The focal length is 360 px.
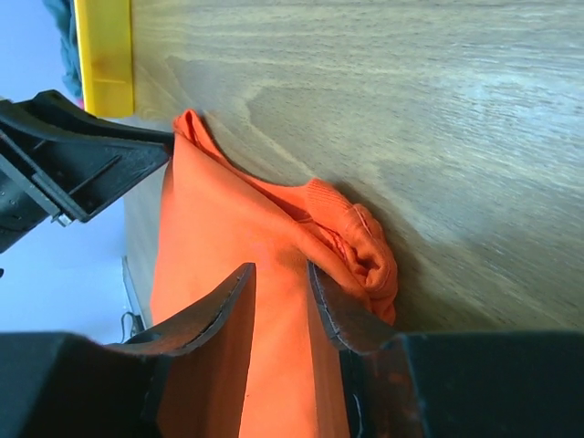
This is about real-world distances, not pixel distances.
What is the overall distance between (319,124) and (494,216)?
0.077 m

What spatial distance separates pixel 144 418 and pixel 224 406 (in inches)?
1.43

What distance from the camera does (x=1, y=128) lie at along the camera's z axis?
0.249m

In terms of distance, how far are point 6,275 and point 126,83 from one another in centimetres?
55.4

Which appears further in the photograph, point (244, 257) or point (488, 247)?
point (244, 257)

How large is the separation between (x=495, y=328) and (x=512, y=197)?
33 millimetres

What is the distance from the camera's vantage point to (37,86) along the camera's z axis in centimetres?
63.4

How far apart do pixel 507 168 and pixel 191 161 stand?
8.11 inches

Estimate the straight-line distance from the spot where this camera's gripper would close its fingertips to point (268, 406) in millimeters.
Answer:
73

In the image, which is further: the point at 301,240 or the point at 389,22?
the point at 301,240

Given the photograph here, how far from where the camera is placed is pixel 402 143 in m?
0.108

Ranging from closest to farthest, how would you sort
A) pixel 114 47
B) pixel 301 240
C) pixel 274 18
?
pixel 301 240, pixel 274 18, pixel 114 47

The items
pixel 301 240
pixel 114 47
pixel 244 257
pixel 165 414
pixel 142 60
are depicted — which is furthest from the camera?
pixel 114 47

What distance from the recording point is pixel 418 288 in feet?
0.359

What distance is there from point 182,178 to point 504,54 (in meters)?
0.217

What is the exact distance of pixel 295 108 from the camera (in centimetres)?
15.5

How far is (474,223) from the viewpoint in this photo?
92 mm

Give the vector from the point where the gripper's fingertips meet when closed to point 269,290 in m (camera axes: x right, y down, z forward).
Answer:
(-0.006, 0.013, 0.020)

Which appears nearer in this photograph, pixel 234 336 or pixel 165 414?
pixel 165 414

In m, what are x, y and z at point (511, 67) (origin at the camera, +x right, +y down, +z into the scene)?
(0.049, -0.035, 0.080)

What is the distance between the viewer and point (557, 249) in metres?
0.076

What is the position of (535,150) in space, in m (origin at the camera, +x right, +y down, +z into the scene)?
(0.053, -0.016, 0.078)

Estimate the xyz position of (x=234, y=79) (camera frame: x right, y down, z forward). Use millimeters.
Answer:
(-33, -80, 203)

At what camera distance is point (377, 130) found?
11.7 cm

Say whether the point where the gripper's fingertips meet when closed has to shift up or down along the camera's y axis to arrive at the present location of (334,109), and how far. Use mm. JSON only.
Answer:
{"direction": "up", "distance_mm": 61}

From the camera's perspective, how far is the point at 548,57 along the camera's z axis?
0.074 m

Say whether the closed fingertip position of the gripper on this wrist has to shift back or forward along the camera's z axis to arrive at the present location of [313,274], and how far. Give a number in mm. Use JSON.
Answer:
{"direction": "back", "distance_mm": 26}
